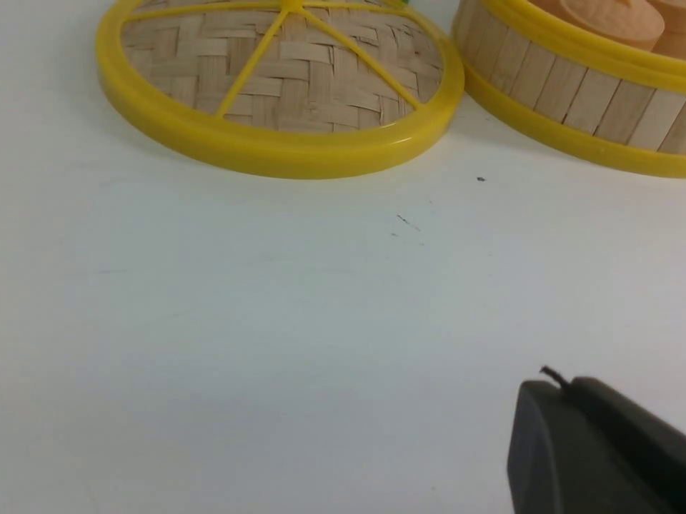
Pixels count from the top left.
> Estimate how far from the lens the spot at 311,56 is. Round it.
approx. 35 cm
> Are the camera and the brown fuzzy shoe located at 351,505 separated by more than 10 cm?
not in view
